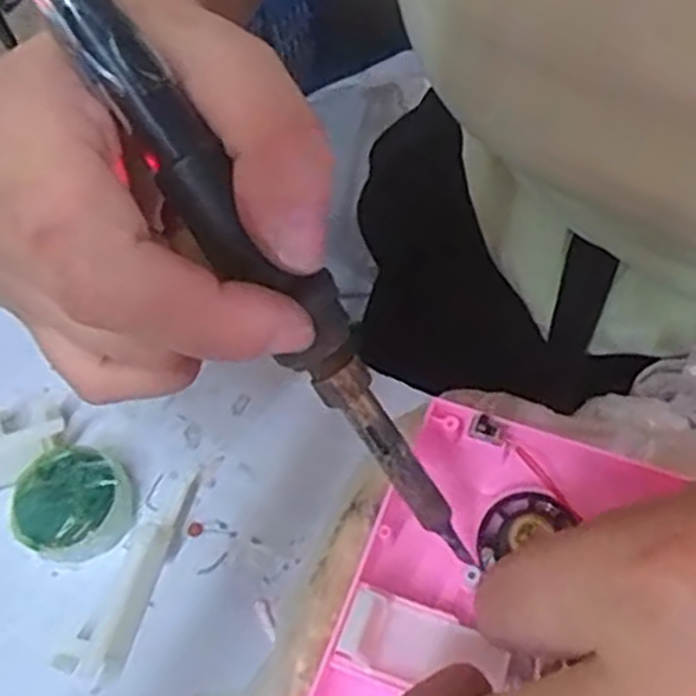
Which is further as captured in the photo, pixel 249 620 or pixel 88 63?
pixel 249 620

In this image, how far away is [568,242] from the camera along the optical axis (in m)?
0.347

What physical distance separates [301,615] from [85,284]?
106mm

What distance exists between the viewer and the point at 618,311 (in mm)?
335

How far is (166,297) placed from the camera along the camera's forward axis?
0.524ft

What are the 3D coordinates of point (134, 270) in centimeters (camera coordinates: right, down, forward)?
(-3.9, -1.5, 15.8)

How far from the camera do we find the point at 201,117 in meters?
0.175

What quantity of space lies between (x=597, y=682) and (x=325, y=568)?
9.6 cm

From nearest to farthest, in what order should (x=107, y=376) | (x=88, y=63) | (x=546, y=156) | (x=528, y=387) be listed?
(x=88, y=63), (x=107, y=376), (x=546, y=156), (x=528, y=387)

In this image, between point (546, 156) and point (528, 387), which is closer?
point (546, 156)

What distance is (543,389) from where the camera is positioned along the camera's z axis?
0.342 meters

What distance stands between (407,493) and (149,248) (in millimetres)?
87

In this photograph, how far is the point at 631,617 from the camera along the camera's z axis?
138 millimetres

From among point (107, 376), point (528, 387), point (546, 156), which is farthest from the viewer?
point (528, 387)

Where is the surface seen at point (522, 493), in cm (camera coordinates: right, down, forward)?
(4.9, 4.0, 22.6)

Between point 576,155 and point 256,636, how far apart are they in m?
0.176

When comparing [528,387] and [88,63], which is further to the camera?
[528,387]

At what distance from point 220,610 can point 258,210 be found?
14.2 cm

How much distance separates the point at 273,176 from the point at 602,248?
0.702 feet

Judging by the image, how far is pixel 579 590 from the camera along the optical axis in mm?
148

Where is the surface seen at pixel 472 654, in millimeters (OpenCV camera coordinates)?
(32, 74, 206)

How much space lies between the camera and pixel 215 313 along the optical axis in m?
0.163

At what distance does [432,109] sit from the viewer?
18.85 inches
